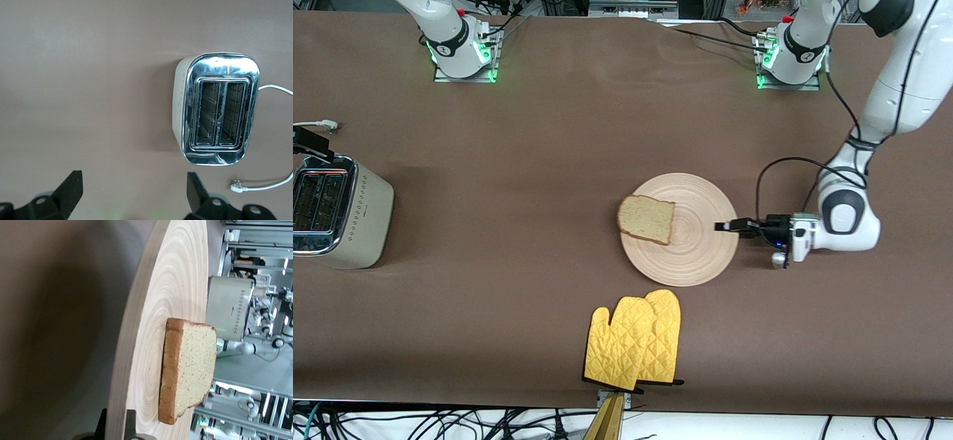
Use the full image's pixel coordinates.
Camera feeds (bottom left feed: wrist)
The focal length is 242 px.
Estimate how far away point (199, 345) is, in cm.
29.2
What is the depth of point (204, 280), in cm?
30.3
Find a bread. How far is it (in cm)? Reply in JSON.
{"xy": [187, 367], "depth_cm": 26.9}
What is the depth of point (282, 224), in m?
1.282
